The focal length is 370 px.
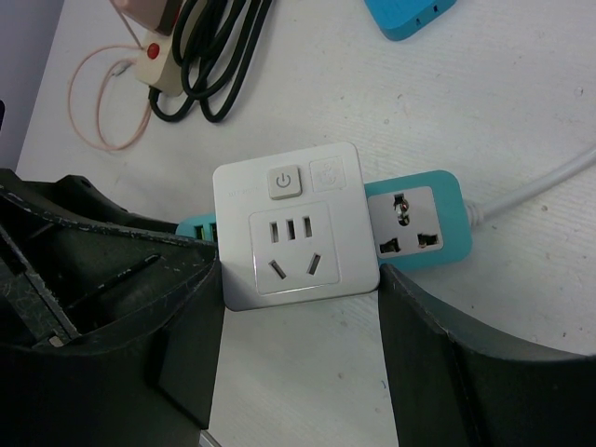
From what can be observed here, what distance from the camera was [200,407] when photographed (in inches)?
4.30

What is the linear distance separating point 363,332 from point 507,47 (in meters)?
0.200

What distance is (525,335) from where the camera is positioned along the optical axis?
0.200 metres

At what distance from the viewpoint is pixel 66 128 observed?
0.482 m

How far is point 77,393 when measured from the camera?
53 millimetres

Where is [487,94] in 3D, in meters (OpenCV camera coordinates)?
(0.111, -0.082, 0.221)

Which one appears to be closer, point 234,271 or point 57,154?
point 234,271

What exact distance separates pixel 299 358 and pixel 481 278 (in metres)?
0.140

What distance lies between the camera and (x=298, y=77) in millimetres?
294

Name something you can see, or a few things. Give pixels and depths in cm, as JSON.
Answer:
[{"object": "white cube plug", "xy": [293, 234], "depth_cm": 13.7}, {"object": "teal socket strip", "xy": [419, 219], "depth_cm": 17.0}]

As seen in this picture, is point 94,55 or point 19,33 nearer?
point 94,55

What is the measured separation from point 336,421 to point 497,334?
20.6 centimetres

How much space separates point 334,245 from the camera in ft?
0.438

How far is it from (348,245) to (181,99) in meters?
0.304

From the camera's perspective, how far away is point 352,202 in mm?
136

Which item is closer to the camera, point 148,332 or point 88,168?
point 148,332

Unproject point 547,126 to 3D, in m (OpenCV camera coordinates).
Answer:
(0.136, -0.058, 0.203)

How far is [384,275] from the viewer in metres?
0.133
